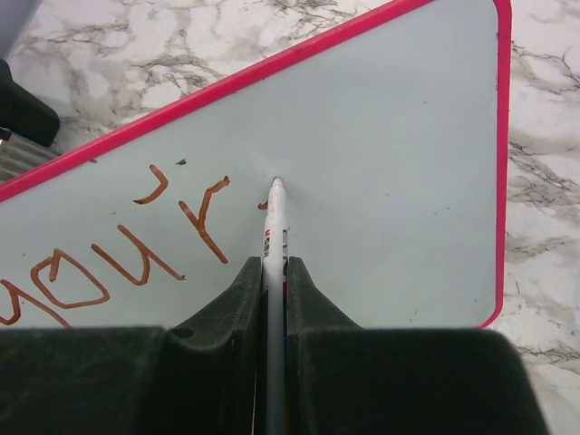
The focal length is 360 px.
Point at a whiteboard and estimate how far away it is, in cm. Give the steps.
Pixel: (379, 126)
Edges: (49, 163), (504, 163)
Size in pixels = 504 − 49 = 455 px
True size ≈ 23.7 cm
Distance from the camera = focal length × true size ÷ size in pixels = 360 × 23.7 ÷ 455 = 18.8 cm
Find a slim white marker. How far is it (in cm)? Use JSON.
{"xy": [275, 257], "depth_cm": 13.6}
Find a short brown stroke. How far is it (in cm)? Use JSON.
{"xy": [198, 224], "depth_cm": 18.3}
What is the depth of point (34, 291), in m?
0.186
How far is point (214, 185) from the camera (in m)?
0.173
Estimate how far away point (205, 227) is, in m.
0.185
